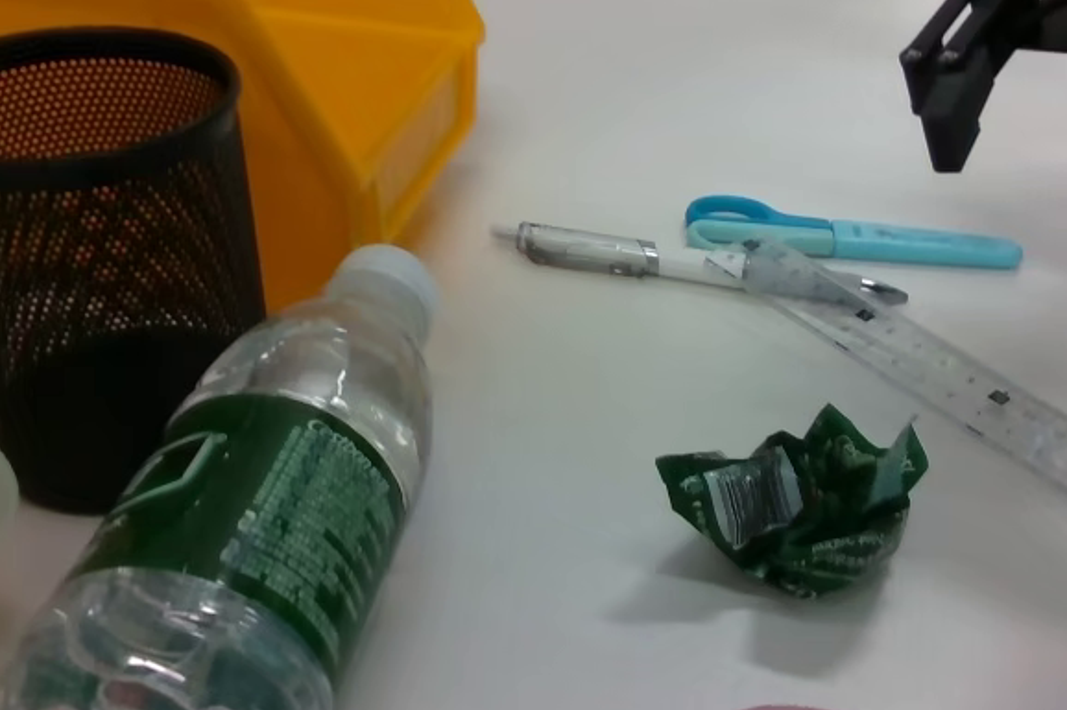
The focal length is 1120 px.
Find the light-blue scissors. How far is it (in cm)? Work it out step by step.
Location: (868, 238)
Endpoints: (685, 219), (1021, 248)
Size in the image = √((1021 − 685)² + (248 − 219)²) = 337 px
Real size ≈ 12.3 cm
Depth = focal length × real size ÷ size in the image = 1120 × 12.3 ÷ 337 = 40.9 cm
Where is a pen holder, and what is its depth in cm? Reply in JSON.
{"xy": [93, 255], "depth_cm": 25.9}
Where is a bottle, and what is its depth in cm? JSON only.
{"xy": [257, 532], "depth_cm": 21.7}
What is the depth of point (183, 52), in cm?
30.0
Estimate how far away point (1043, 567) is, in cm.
29.5
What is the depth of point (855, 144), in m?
0.507
